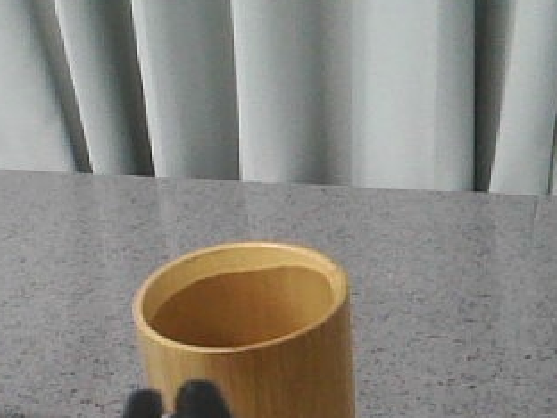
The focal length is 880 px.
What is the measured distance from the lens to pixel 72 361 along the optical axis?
1.719ft

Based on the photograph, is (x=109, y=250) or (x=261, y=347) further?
(x=109, y=250)

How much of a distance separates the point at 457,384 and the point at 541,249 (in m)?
0.161

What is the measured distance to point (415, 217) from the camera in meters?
0.664

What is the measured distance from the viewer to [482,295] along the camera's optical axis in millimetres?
563

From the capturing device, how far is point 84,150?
810mm

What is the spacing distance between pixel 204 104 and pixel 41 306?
0.256 m

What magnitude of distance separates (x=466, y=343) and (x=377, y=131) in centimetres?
24.1

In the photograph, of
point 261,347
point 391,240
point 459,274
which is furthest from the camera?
point 391,240

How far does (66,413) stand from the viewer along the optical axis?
0.479 metres

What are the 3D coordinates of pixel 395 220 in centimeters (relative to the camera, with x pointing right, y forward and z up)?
(8.5, 66.1, -0.9)

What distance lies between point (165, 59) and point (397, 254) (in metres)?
0.263

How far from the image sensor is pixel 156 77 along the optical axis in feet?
2.436

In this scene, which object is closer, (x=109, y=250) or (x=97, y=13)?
(x=109, y=250)

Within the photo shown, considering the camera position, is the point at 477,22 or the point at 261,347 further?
the point at 477,22

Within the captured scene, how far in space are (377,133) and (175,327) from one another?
39.3 cm

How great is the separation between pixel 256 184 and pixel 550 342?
29.8 cm

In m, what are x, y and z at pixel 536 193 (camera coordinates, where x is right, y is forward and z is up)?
(0.189, 0.682, 0.011)

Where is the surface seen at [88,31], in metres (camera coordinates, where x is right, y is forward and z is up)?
(-0.161, 0.736, 0.152)

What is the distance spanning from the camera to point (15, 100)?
2.548 ft

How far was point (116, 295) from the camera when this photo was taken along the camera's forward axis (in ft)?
1.940

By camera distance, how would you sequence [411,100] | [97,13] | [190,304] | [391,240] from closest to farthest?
[190,304] → [391,240] → [411,100] → [97,13]

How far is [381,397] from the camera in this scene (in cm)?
47.7
